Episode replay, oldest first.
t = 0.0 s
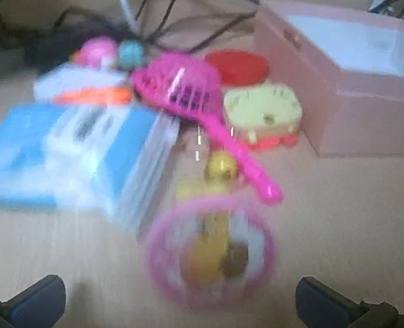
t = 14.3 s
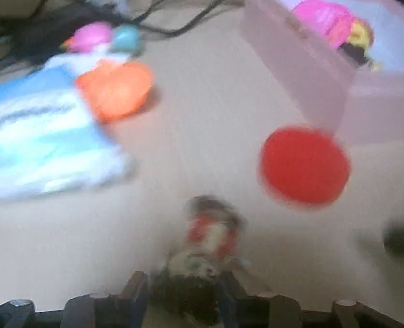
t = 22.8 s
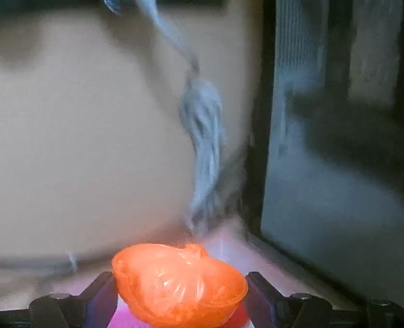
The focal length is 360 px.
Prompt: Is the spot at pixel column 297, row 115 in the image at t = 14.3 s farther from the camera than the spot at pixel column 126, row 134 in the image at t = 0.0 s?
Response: Yes.

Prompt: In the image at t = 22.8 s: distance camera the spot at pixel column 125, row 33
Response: 13 in.

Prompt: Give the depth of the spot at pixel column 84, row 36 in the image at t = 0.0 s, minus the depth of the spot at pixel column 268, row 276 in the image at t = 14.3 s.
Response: 6 in.

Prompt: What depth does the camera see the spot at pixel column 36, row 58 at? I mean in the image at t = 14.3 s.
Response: 12 in.

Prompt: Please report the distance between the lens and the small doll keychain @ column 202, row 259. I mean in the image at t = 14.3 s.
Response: 6 in.

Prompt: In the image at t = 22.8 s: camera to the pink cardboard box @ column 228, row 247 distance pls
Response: 15 in.

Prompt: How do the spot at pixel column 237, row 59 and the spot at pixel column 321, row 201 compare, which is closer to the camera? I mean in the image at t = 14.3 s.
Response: The spot at pixel column 321, row 201.

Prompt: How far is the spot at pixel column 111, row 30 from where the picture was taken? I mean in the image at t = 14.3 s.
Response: 12 in.

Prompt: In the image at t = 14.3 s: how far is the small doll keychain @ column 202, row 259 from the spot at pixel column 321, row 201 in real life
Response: 4 in.

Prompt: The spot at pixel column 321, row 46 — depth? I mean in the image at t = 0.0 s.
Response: 15 in.

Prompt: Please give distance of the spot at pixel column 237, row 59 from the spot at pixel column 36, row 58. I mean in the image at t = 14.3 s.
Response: 8 in.

